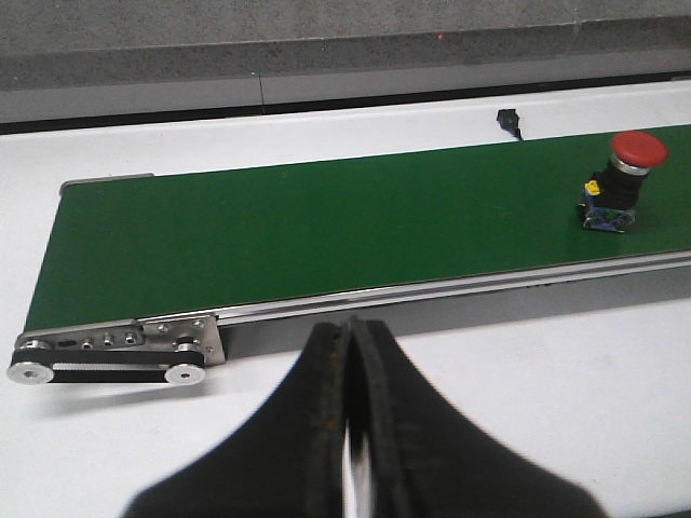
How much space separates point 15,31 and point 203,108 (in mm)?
210

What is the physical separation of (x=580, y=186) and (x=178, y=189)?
345mm

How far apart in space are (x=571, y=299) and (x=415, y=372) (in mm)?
414

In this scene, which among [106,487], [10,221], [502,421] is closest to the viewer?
[106,487]

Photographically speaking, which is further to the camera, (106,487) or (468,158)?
(468,158)

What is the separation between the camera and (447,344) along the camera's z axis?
43.3 centimetres

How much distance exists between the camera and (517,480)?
2.48 inches

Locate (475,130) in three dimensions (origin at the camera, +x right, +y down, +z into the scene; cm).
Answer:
(15.3, -12.4, 62.7)

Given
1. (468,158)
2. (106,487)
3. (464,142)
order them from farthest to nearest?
(464,142)
(468,158)
(106,487)

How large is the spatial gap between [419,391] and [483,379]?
13.75 inches

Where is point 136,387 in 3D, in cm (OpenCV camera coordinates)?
(-16.0, 11.7, 40.7)

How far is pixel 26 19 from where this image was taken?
59.8 centimetres

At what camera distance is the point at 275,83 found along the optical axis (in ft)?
2.033

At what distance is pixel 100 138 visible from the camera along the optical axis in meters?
0.611

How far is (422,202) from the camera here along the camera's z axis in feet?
1.460

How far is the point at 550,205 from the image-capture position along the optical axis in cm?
44.2

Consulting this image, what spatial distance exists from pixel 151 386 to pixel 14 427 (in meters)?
0.096

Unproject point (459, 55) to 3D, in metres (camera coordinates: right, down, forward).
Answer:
(0.131, -0.209, 0.619)

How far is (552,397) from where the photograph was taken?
1.320 feet

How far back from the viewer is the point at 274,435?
73 mm

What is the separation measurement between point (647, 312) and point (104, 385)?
0.446 m

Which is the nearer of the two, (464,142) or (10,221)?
(10,221)

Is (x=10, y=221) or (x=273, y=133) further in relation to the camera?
(x=273, y=133)
